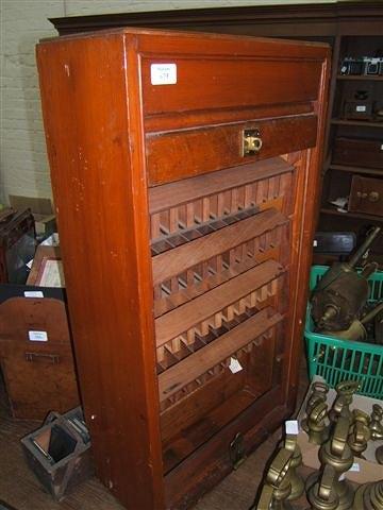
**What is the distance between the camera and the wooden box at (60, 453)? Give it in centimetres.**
The camera is 125.7 centimetres from the wooden box at (60, 453).

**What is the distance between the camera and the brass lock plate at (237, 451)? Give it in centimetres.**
The camera is 125.4 centimetres from the brass lock plate at (237, 451).

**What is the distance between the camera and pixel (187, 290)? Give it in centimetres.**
The camera is 109.2 centimetres from pixel (187, 290).

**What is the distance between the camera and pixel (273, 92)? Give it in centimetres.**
The camera is 103.0 centimetres from pixel (273, 92).

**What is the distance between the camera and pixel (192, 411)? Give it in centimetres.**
The camera is 123.6 centimetres from pixel (192, 411).

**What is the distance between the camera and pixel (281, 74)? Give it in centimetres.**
The camera is 103.2 centimetres from pixel (281, 74).

